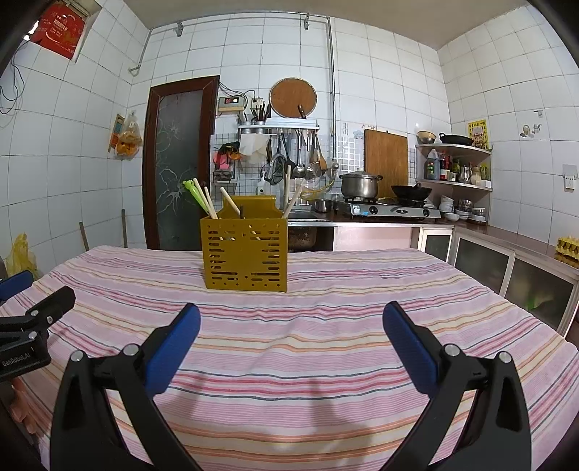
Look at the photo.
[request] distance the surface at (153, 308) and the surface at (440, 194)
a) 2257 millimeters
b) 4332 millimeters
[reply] a) 2257 millimeters
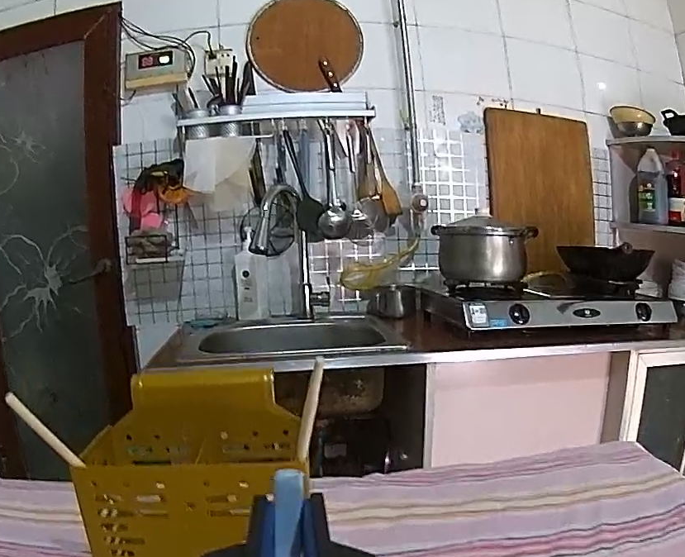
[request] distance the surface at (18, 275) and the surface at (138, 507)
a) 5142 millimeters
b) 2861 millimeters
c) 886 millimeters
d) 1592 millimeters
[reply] d) 1592 millimeters
